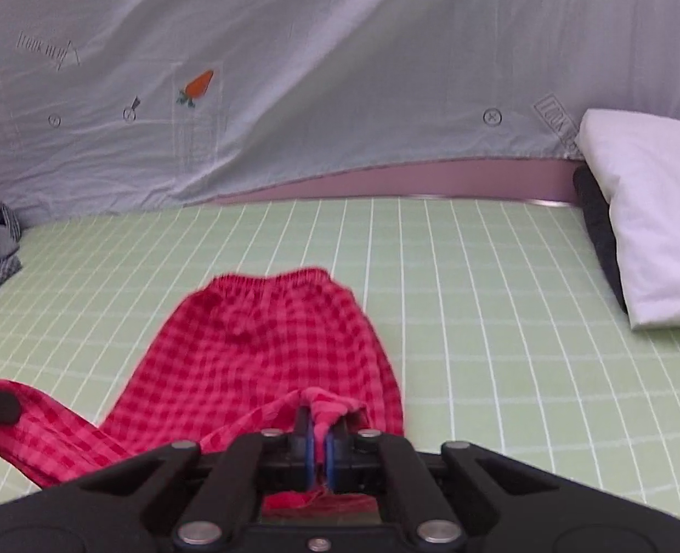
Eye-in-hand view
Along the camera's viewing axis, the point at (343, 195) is 59.7 cm out.
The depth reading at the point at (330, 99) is 53.7 cm.
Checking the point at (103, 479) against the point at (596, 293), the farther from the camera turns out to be the point at (596, 293).
